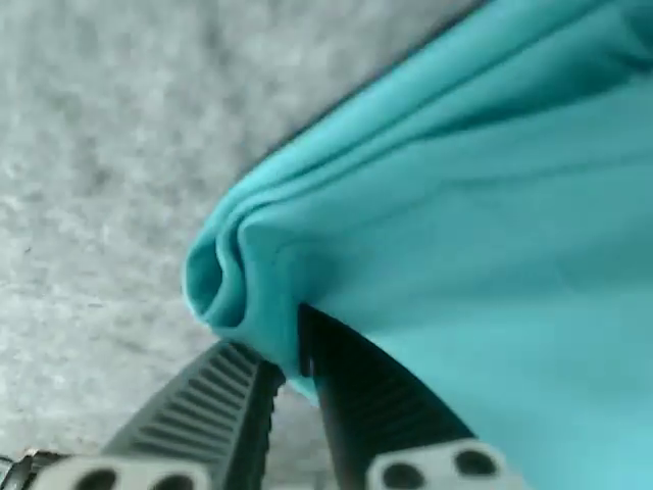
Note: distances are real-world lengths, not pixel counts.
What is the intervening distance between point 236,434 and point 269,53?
0.241 ft

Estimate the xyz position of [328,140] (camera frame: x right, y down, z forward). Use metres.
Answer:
(0.003, -0.022, 0.100)

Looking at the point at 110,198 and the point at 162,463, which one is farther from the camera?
the point at 110,198

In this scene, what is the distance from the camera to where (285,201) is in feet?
0.36

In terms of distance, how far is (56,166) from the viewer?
11.8 centimetres

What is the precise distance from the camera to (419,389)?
99mm

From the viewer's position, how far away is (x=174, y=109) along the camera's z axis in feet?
0.34

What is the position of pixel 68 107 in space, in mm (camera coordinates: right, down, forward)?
(-56, -31, 106)

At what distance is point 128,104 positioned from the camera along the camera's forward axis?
0.340 feet

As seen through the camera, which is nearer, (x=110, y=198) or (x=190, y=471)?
(x=190, y=471)

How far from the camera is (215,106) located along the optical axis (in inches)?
4.01

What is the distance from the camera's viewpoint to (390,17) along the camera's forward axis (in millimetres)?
86

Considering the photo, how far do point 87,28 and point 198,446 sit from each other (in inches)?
3.29

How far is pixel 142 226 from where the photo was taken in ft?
0.42

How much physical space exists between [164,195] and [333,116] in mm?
50

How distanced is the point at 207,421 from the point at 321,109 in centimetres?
6.7

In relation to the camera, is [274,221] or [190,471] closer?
[190,471]
